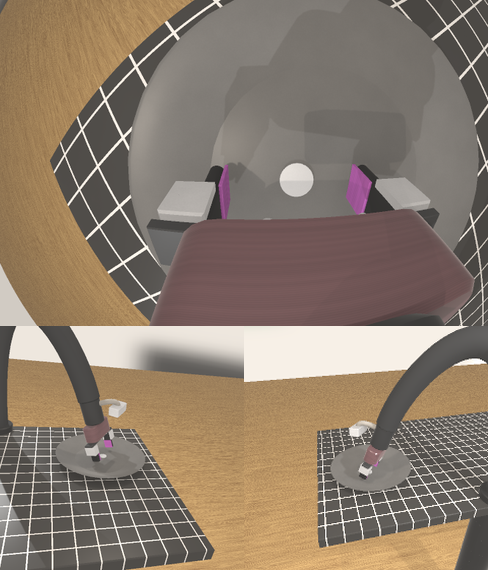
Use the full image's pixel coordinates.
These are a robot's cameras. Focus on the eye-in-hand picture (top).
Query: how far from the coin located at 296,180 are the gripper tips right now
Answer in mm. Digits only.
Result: 7
